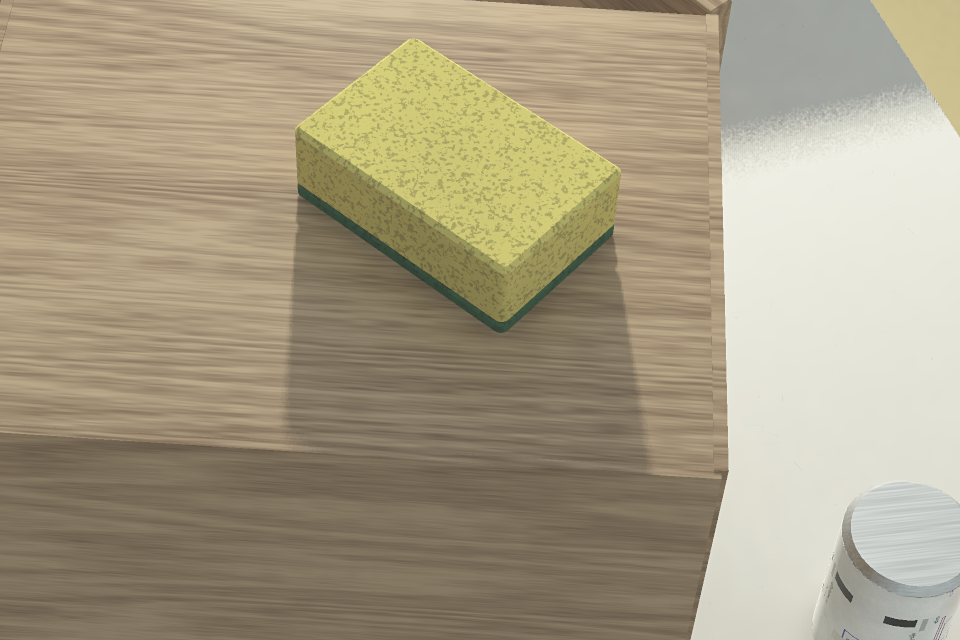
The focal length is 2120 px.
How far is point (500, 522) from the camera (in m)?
0.82
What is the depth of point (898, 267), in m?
1.40
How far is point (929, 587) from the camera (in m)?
1.12
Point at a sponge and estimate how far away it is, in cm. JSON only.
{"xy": [457, 183], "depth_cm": 82.5}
